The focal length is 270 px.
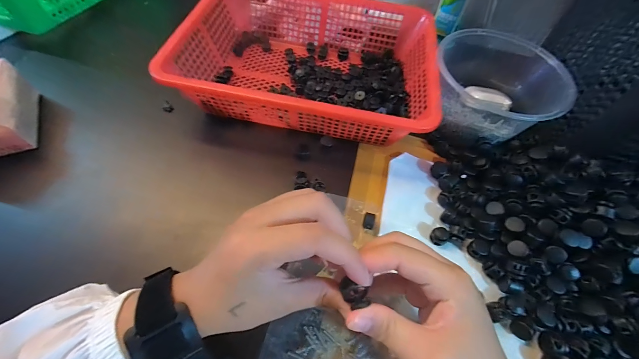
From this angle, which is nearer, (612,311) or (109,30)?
(612,311)

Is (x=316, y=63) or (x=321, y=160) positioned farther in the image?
(x=316, y=63)

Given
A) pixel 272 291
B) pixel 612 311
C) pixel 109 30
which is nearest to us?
pixel 272 291

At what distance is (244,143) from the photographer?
1.164ft

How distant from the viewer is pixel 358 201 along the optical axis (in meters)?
0.297

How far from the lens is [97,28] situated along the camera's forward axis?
0.447m

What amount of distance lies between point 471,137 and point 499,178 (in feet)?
0.183

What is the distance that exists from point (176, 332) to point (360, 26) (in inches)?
16.61

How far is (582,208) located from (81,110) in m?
0.712

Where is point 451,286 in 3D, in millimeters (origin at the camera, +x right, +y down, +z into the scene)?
(79, 64, 164)

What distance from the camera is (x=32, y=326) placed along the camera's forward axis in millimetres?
173

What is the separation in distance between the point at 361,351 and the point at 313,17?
41.8 centimetres

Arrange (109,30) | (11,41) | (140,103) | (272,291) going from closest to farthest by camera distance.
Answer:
1. (272,291)
2. (11,41)
3. (109,30)
4. (140,103)

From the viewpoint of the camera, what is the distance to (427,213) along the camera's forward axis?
296mm

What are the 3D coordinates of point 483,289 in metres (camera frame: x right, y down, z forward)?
(0.153, 0.103, 0.257)

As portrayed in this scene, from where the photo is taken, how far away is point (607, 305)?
0.231 meters

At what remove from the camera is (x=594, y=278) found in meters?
0.242

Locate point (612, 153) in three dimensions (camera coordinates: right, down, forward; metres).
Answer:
(0.289, -0.026, 0.271)

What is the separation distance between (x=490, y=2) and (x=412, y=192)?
0.334m

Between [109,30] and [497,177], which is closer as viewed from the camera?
[497,177]

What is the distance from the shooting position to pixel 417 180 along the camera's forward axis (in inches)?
12.47

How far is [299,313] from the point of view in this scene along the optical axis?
239 millimetres

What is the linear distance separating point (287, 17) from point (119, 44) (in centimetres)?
31.4
